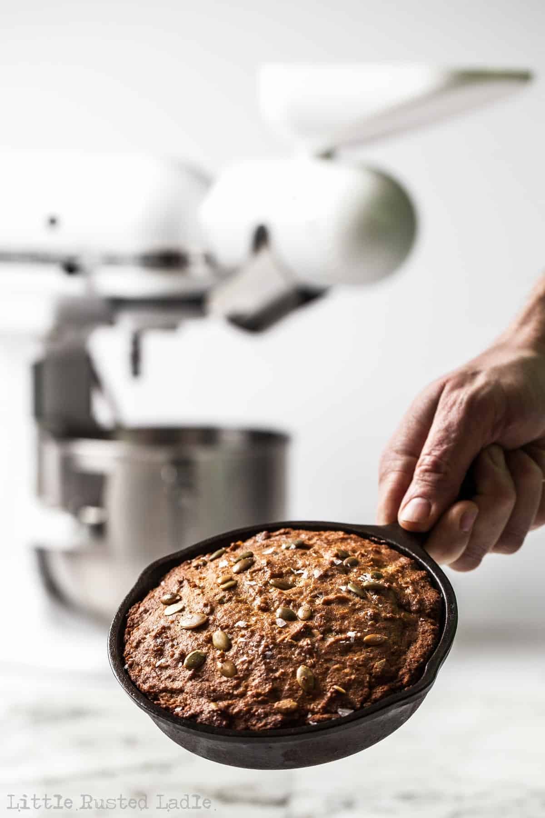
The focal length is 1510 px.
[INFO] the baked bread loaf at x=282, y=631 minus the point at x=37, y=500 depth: -22.6 inches
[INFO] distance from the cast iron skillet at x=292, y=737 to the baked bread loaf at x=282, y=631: 2.3 inches
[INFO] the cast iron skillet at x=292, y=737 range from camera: 26.2 inches
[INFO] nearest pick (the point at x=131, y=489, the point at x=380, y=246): The point at x=380, y=246
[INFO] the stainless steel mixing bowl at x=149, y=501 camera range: 48.9 inches
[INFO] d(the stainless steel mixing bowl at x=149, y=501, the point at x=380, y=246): 13.9 inches
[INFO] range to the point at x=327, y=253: 39.9 inches
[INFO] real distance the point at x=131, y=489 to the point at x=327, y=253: 12.8 inches
